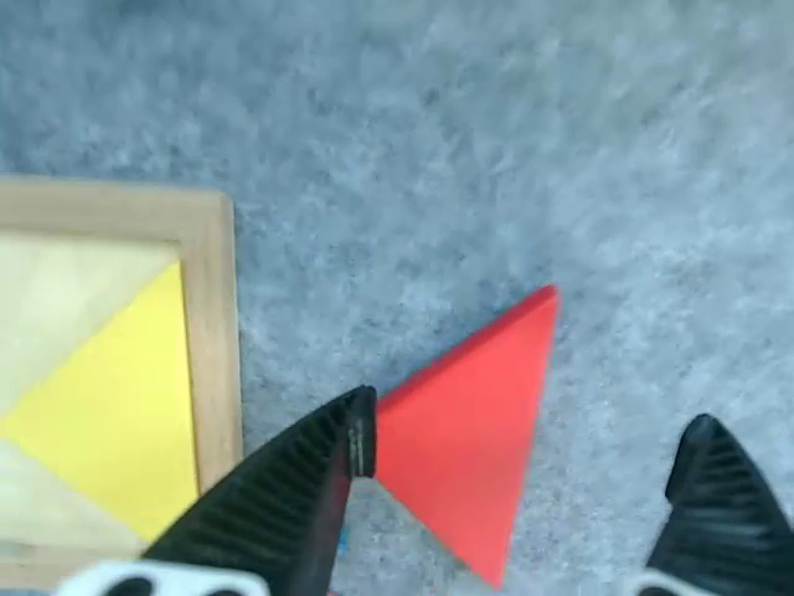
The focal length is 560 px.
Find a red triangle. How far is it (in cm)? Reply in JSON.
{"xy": [455, 427], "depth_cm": 14.2}
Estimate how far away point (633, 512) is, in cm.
16.4
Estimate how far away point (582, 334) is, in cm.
14.1
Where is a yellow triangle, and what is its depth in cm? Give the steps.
Pixel: (106, 422)
Opposite edges: (84, 343), (194, 466)
Size in pixels = sqrt((194 - 84)**2 + (466 - 343)**2) = 165 px
Actual size ~ 4.2 cm
Depth = focal length * actual size / size in pixels = 560 * 4.2 / 165 = 14.3 cm
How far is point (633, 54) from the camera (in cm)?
11.6
